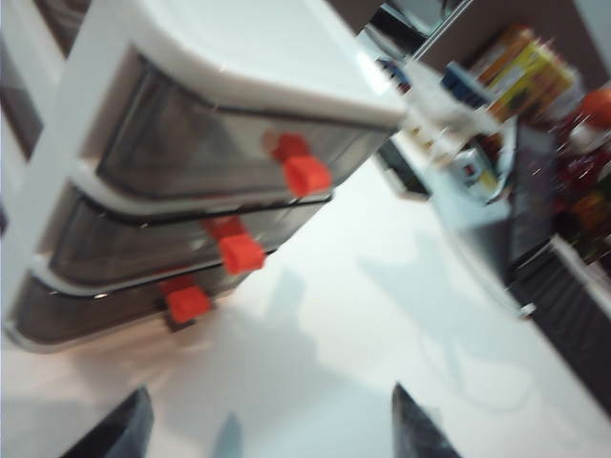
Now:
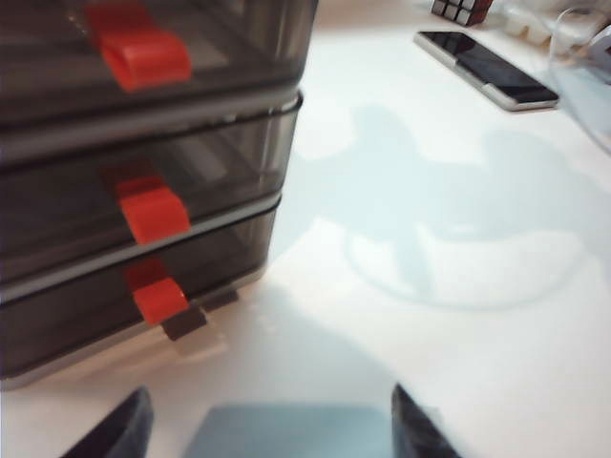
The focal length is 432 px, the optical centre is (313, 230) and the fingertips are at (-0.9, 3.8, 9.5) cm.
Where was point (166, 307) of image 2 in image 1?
[193, 310]
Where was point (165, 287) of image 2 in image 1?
[193, 295]
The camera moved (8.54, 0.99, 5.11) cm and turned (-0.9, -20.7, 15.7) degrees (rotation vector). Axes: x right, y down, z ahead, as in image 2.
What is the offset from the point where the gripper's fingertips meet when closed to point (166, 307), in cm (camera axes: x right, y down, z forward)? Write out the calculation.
Match in image 1: (193, 310)
Lens distortion: small
Corrected for the turn = (193, 310) rotated by (0.9, 20.7, -15.7) degrees = (375, 309)
Shift in x = 375 - 166 = 209 px
Pixels from centre = 375 - 313 = 62 px
Depth = (focal length * move right - pixels from centre * move ahead) / shift = (432 * 8.54 - 62 * 5.11) / 209 = (3689.28 - 316.82) / 209 = 3372.46 / 209 = 16.1 cm
Right of the camera = (x - centre x) * depth / focal length = (166 - 313) * 16.1 / 432 = -5.5 cm
Down from the camera = (y - centre y) * depth / focal length = (307 - 230) * 16.1 / 432 = 2.9 cm
From the fingertips = (right, down, depth) - fingertips = (-5.5, 2.9, 16.1) - (-0.9, 3.8, 9.5) = (-4.6, -0.9, 6.6) cm
Between the fingers? no
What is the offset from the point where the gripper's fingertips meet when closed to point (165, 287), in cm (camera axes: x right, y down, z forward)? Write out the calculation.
Match in image 1: (193, 295)
Lens distortion: small
Corrected for the turn = (193, 295) rotated by (0.9, 20.7, -15.7) degrees = (371, 295)
Shift in x = 371 - 165 = 206 px
Pixels from centre = 371 - 313 = 58 px
Depth = (focal length * move right - pixels from centre * move ahead) / shift = (432 * 8.54 - 58 * 5.11) / 206 = (3689.28 - 296.38) / 206 = 3392.9 / 206 = 16.5 cm
Right of the camera = (x - centre x) * depth / focal length = (165 - 313) * 16.5 / 432 = -5.7 cm
Down from the camera = (y - centre y) * depth / focal length = (287 - 230) * 16.5 / 432 = 2.2 cm
From the fingertips = (right, down, depth) - fingertips = (-5.7, 2.2, 16.5) - (-0.9, 3.8, 9.5) = (-4.8, -1.6, 7.0) cm
Between the fingers? no
